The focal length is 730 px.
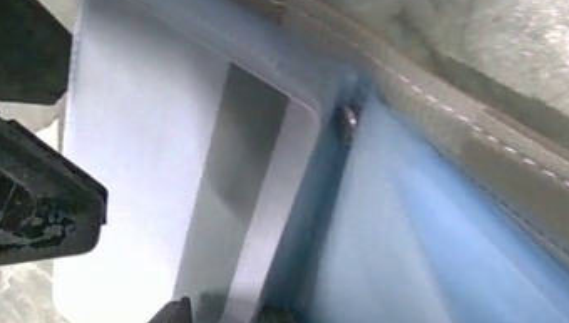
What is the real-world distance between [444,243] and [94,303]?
92 millimetres

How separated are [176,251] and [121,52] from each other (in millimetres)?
41

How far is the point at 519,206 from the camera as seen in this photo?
4.30 inches

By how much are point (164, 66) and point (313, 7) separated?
0.097 feet

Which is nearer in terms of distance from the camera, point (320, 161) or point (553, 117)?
point (553, 117)

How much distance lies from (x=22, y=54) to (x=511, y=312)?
0.106 m

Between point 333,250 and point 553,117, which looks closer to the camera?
point 553,117

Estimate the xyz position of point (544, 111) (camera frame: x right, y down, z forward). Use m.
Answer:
(0.036, -0.007, 0.104)

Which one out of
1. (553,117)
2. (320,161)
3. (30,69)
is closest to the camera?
(553,117)

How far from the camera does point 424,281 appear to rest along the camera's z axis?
0.384ft

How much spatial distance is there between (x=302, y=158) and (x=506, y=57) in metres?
0.036

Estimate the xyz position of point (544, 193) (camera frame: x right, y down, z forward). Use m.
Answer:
(0.037, 0.005, 0.106)

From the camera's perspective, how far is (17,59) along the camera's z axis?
0.487 feet

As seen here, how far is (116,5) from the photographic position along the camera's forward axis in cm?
13.9

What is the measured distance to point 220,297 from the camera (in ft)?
0.465

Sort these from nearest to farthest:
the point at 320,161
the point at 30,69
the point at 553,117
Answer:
the point at 553,117, the point at 320,161, the point at 30,69

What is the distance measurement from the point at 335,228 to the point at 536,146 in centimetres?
3.9

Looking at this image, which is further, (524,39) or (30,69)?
(30,69)

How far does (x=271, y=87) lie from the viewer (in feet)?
0.401

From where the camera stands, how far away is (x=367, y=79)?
12.2 cm

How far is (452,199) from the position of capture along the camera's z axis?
11.3cm

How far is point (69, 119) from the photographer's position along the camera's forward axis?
156mm

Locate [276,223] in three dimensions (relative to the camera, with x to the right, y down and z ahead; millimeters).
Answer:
(-1, 11, 129)
